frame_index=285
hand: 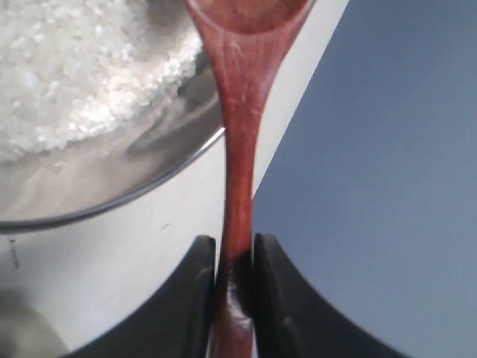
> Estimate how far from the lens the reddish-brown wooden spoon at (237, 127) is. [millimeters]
In this image, the depth of the reddish-brown wooden spoon at (237, 127) is roughly 92mm.
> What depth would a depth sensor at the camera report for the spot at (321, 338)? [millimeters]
The camera is separated from the spot at (321, 338) by 66mm.
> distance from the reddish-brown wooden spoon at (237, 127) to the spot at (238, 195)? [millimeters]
The real-world distance between the reddish-brown wooden spoon at (237, 127) and the spot at (238, 195) is approximately 18mm.
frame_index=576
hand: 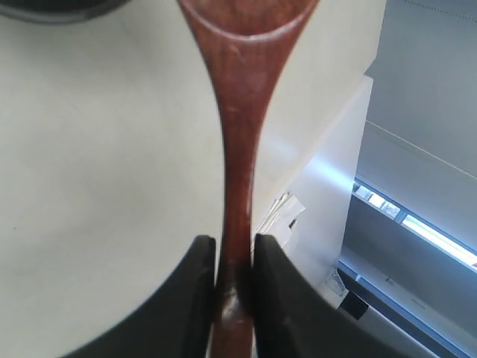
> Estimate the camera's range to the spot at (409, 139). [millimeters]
The distance from the camera to the spot at (409, 139) comes out to 1429mm.
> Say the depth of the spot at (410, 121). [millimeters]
The distance from the camera to the spot at (410, 121) is 1314mm.
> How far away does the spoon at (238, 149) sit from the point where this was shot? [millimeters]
The distance from the camera to the spoon at (238, 149) comes out to 93mm.
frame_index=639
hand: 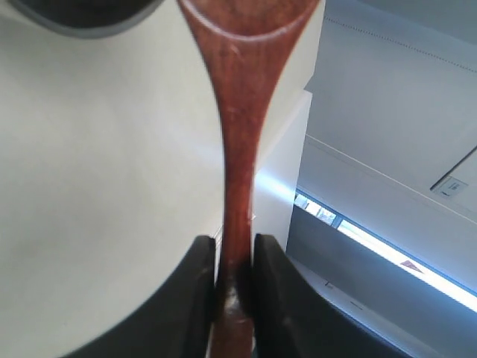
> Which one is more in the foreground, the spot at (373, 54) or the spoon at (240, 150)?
In this photo, of the spot at (373, 54) and the spoon at (240, 150), the one closer to the camera is the spoon at (240, 150).
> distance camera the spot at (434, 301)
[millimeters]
The distance between the lens and the spot at (434, 301) is 2908mm.
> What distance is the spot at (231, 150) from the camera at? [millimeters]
The z-distance from the camera to the spot at (231, 150) is 93mm.
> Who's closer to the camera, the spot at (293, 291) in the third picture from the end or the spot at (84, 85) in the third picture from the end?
Between the spot at (293, 291) in the third picture from the end and the spot at (84, 85) in the third picture from the end, the one more in the foreground is the spot at (293, 291) in the third picture from the end.
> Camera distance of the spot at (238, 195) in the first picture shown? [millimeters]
Judging by eye, the spot at (238, 195) in the first picture shown is 97mm from the camera.
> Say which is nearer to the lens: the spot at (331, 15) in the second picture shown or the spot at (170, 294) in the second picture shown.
Checking the spot at (331, 15) in the second picture shown against the spot at (170, 294) in the second picture shown, the one with less depth is the spot at (170, 294) in the second picture shown.
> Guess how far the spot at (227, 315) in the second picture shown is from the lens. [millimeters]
The depth of the spot at (227, 315) in the second picture shown is 102mm.
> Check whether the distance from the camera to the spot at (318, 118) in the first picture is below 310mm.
No.
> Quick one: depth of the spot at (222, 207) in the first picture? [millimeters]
The z-distance from the camera to the spot at (222, 207) in the first picture is 413mm.
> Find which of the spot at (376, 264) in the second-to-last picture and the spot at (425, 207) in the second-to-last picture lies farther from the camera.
Depth comparison of the spot at (376, 264) in the second-to-last picture and the spot at (425, 207) in the second-to-last picture: the farther is the spot at (376, 264) in the second-to-last picture.
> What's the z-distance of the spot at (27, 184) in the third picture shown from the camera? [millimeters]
Judging by eye, the spot at (27, 184) in the third picture shown is 198mm from the camera.
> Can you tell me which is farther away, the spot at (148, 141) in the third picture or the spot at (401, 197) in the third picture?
Seen from the camera, of the spot at (148, 141) in the third picture and the spot at (401, 197) in the third picture the further one is the spot at (401, 197) in the third picture.
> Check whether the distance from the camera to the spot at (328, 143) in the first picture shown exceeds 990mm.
No.
